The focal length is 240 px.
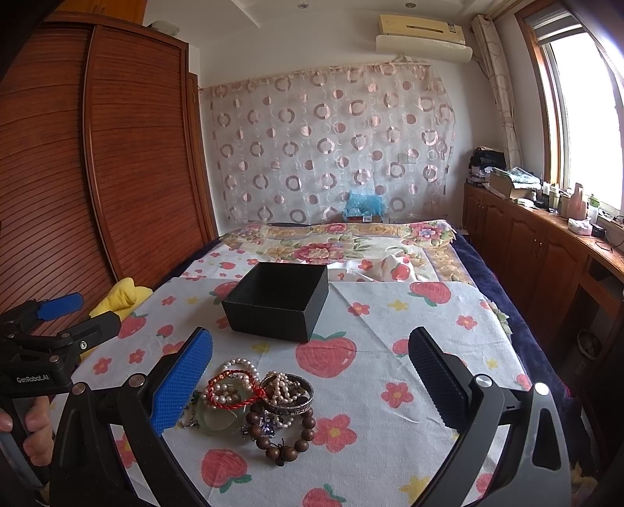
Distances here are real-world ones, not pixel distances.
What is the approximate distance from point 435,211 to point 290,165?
55.21 inches

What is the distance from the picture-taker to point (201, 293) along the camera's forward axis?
456 millimetres

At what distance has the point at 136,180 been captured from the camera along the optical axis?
0.828m

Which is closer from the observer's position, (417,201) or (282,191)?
(417,201)

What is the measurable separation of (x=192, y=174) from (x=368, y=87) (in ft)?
5.208

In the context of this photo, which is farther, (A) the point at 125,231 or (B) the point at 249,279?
(A) the point at 125,231

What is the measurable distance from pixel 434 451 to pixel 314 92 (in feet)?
7.486

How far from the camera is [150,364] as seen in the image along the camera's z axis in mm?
281

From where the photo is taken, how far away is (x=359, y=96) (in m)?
1.666

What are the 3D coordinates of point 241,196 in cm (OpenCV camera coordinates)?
(-69.0, -66.1, 224.8)

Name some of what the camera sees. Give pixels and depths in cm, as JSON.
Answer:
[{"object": "empty black box", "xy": [279, 300], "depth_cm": 41.1}, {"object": "strawberry-print sheet", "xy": [390, 312], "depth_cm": 35.4}]

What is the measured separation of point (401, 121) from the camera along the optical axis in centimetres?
169.2

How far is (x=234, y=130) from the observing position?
195.3 centimetres

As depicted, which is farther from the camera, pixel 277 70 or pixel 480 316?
pixel 277 70

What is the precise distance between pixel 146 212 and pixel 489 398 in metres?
1.230

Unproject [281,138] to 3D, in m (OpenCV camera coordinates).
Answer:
(-0.265, -1.122, 1.943)

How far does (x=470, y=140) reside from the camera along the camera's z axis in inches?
63.88

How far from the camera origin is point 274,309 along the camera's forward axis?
0.989ft
